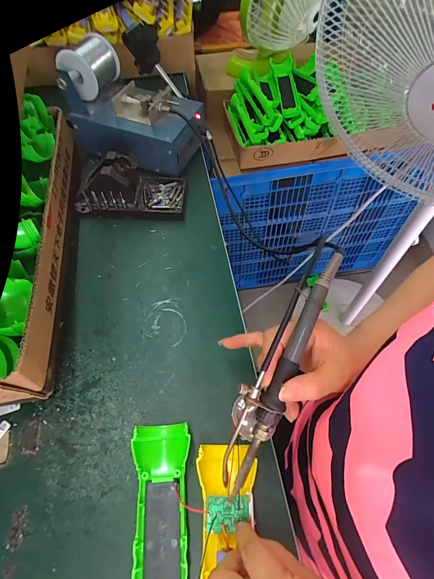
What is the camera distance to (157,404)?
330 mm

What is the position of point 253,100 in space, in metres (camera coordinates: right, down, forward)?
(0.084, -0.438, 0.729)

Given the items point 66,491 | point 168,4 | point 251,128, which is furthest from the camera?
point 251,128

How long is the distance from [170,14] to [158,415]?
0.692 meters

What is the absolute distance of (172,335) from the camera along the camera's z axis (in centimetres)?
36.9

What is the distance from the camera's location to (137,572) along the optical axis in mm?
246

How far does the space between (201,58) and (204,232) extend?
0.665 m

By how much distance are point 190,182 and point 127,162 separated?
0.368ft

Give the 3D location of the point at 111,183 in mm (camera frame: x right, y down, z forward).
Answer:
(-142, -143, 423)

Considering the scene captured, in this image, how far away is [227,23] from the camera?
1262 mm

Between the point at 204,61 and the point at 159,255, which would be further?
the point at 204,61

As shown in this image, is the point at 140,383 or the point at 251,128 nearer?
the point at 140,383

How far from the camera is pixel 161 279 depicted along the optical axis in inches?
16.10

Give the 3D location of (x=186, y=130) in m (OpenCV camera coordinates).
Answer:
(-0.045, -0.236, 0.467)

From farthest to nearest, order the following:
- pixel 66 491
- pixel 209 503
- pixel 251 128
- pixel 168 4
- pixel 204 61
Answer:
pixel 204 61, pixel 251 128, pixel 168 4, pixel 66 491, pixel 209 503

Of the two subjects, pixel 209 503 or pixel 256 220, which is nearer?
pixel 209 503

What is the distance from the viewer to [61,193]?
0.408 metres

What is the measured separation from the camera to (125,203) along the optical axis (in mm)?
449

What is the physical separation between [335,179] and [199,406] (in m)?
0.740

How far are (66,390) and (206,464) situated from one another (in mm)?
169

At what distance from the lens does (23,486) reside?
29.1 centimetres

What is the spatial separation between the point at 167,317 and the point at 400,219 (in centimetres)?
98.6

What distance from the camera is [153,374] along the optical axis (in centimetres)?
34.6
